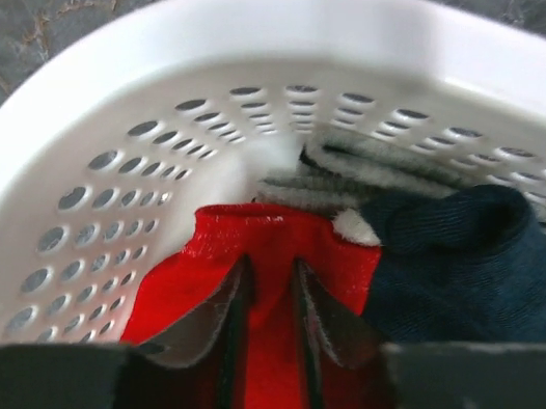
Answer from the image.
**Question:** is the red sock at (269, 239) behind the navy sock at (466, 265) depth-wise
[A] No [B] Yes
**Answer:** [B]

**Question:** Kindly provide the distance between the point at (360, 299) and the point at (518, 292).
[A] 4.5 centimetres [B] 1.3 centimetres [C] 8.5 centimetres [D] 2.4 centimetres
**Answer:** [A]

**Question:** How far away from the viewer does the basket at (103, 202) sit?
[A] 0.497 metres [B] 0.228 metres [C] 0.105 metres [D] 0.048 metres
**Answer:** [C]

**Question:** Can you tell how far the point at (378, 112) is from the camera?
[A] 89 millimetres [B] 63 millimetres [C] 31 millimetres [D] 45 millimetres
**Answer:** [A]

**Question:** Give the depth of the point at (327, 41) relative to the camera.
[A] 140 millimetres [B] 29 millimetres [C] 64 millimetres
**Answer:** [C]

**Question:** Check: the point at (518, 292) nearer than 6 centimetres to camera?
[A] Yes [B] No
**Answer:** [B]

